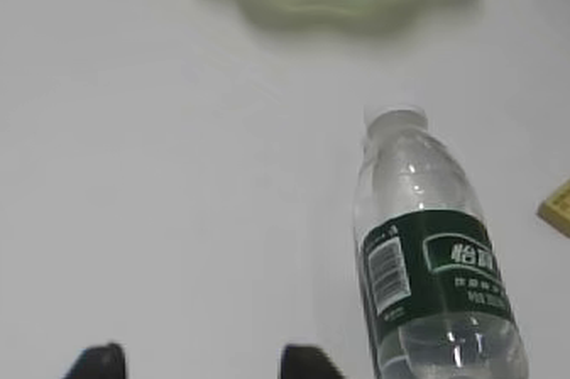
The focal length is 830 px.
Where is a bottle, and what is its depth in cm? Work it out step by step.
Position in the image: (449, 356)
Edges: (361, 280), (492, 255)
Size in pixels = sqrt((492 - 361)^2 + (280 - 255)^2) = 133 px
Actual size ≈ 5.8 cm
Depth = focal length * actual size / size in pixels = 830 * 5.8 / 133 = 36.2 cm
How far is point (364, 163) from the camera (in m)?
0.437
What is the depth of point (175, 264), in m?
0.428
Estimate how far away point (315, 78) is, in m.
0.520
